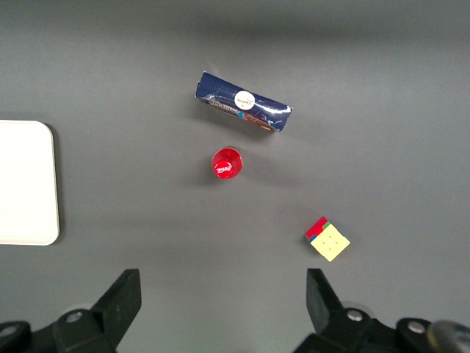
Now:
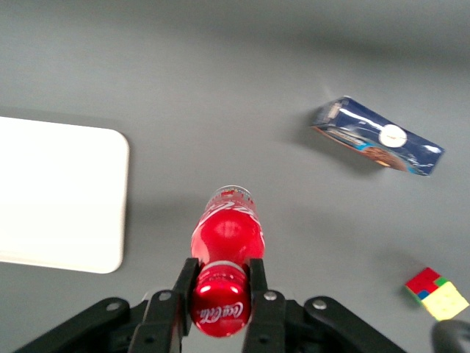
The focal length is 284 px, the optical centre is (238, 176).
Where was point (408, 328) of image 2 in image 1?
hidden
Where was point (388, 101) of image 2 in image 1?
[267, 74]
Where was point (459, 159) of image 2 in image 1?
[336, 118]
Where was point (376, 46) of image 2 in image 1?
[251, 27]
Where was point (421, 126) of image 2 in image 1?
[299, 93]
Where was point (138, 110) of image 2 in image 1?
[57, 102]
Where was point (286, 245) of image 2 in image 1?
[197, 207]
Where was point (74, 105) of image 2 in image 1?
[2, 103]
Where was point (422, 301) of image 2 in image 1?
[311, 243]
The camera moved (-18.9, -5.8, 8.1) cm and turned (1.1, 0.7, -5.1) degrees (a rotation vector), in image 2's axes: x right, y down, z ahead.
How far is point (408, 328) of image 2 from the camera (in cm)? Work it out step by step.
In image 1: hidden, so can't triangulate
Estimated depth ~ 54.0 cm
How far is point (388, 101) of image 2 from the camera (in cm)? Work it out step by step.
In image 1: (267, 74)
Lens distortion: small
With the camera's turn undone = (267, 74) rotated by (-1.1, -0.7, 5.1) degrees = (272, 83)
Shift in x = 272 - 388 = -116 px
Pixels from centre = 272 - 238 = 34 px
Depth = (focal length * move right - pixels from centre * move ahead) / shift = (284 * (-18.9) - 34 * 8.1) / (-116) = (-5367.6 - 275.4) / (-116) = -5643 / (-116) = 48.6 cm
